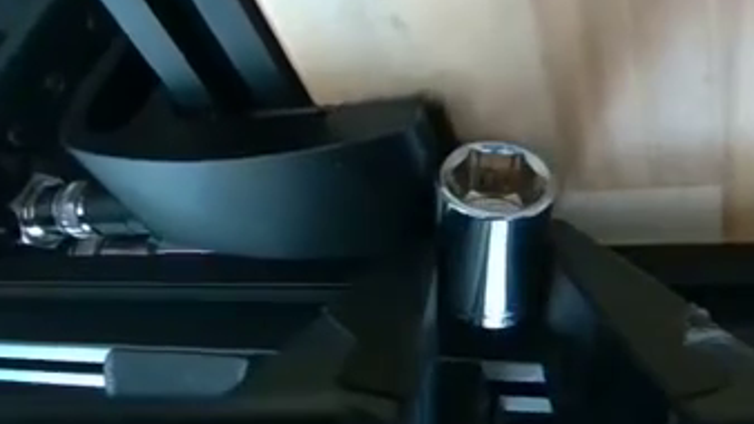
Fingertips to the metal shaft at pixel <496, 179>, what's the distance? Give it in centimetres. 1.5cm.
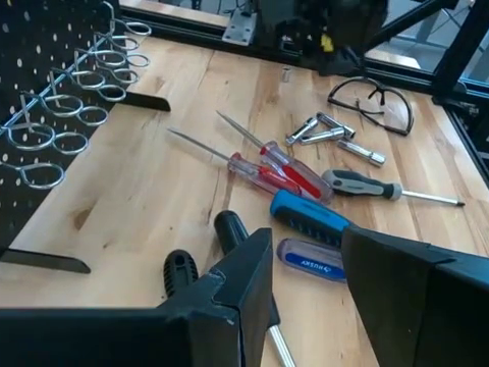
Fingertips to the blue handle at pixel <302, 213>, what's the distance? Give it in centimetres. 23.4cm.
